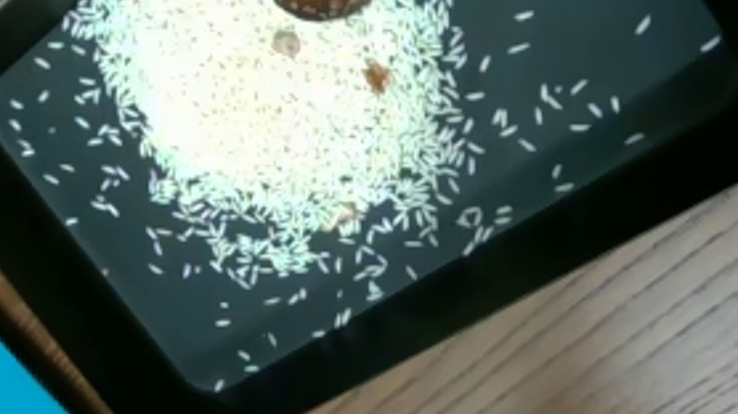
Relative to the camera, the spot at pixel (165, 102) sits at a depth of 33.1cm.
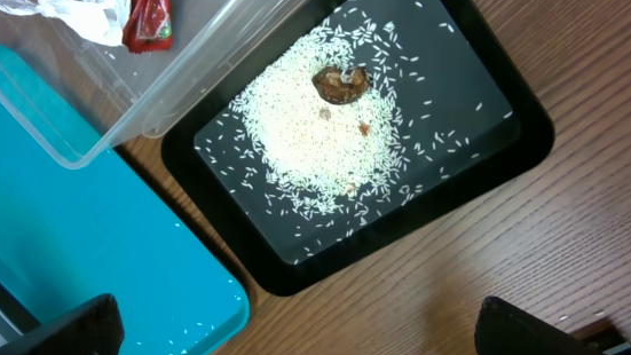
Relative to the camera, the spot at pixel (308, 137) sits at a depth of 33.1cm.
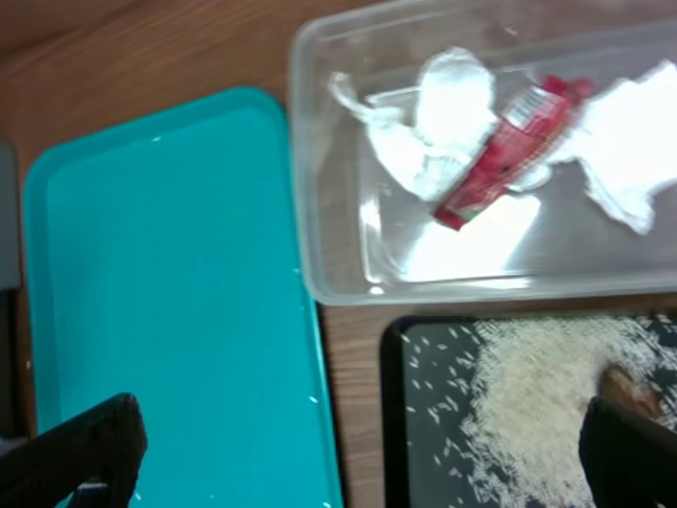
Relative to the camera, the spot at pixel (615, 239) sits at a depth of 31.6cm.
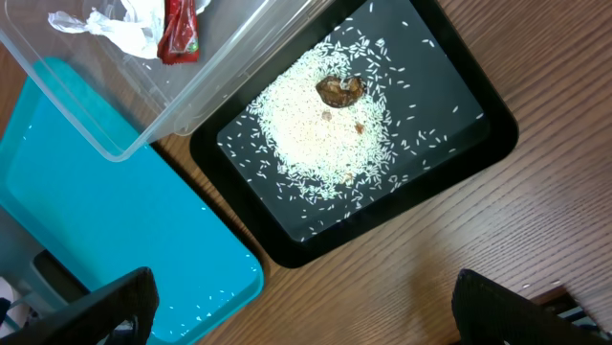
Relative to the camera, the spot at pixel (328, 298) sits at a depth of 40.0cm.
